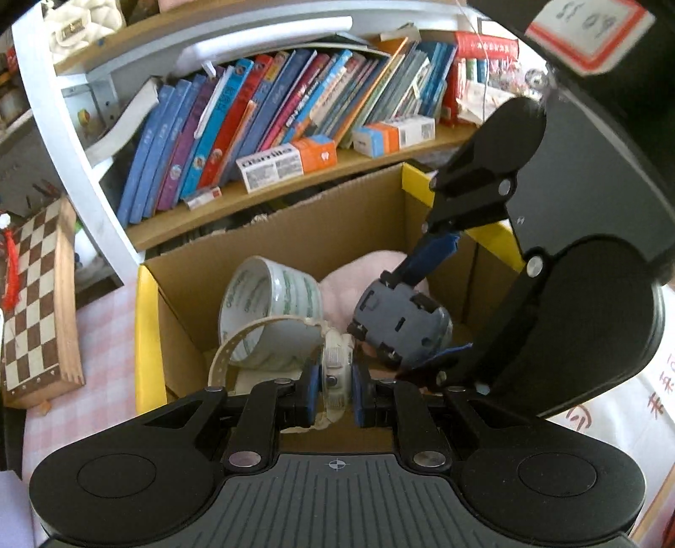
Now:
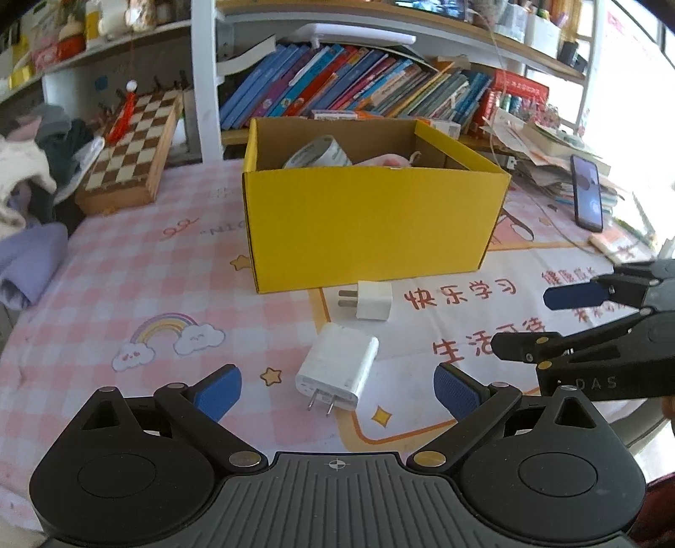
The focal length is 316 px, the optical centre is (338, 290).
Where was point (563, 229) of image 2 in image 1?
hidden
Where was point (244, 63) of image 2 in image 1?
[123, 134]
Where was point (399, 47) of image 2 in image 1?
[328, 37]
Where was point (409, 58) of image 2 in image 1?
[347, 48]
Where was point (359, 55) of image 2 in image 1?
[278, 63]
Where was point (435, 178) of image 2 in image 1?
hidden
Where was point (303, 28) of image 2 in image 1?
[184, 57]
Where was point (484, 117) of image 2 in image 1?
[458, 99]
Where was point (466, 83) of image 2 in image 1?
[427, 61]
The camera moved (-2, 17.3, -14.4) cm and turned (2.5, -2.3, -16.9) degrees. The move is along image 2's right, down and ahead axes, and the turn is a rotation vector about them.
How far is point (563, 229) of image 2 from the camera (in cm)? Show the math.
In image 1: hidden, so can't triangulate
Depth by eye ≈ 45.1 cm
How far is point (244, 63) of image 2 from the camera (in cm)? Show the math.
In image 1: (123, 134)
Lens distortion: too large to triangulate
Depth by eye ≈ 47.0 cm
